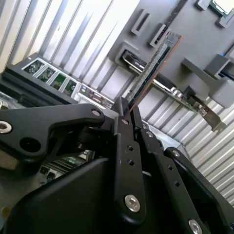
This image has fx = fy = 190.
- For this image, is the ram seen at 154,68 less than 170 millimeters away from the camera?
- Yes
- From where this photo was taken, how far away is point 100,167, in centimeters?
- 8.1 centimeters
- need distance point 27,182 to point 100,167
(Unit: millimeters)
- 28 millimeters
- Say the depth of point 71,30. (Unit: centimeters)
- 31.4 centimeters
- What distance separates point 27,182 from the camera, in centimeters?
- 6.7 centimeters
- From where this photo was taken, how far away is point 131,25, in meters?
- 0.308 meters
